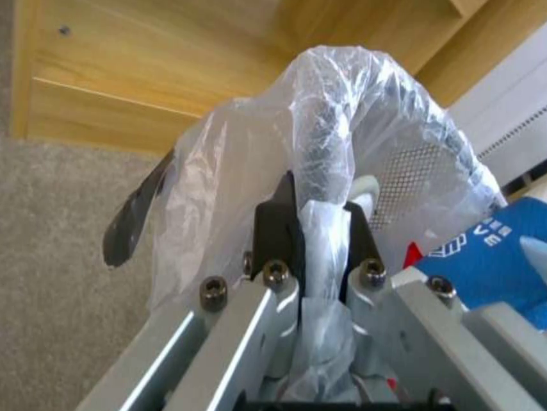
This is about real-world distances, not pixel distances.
Find the distance between the spot at column 73, row 90 and the spot at column 96, row 220.
Roughly 12.9 cm in a straight line.
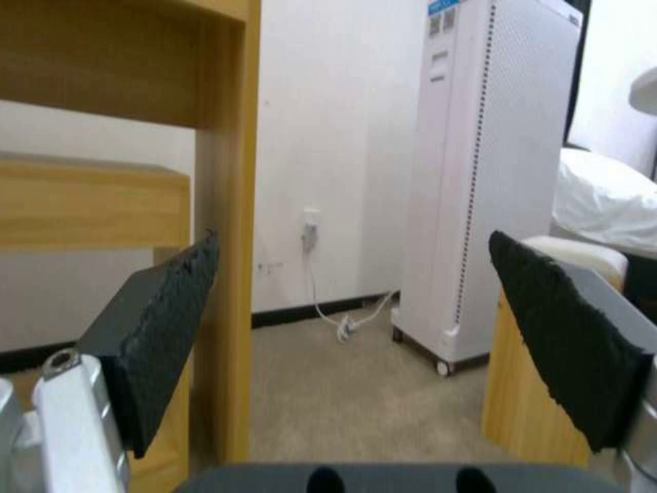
Find the distance between the spot at column 280, row 407 and the spot at column 504, row 408.
Roughly 59.7 cm in a straight line.
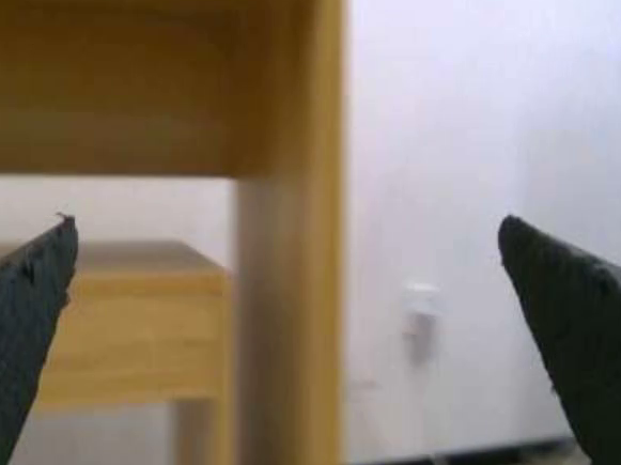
Find the distance between the spot at column 495, row 35 and the spot at column 306, row 67.
Roughly 100.0 cm in a straight line.
